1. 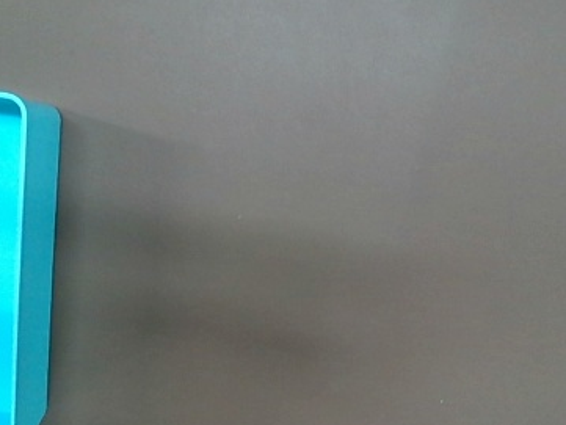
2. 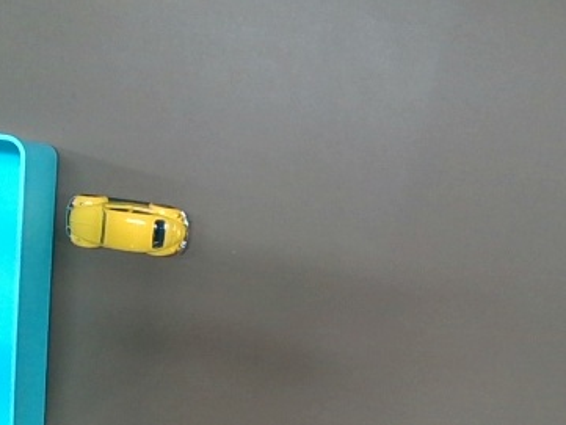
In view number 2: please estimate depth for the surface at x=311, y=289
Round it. 58 centimeters
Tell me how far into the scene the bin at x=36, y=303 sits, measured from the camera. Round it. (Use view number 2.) 53 centimeters
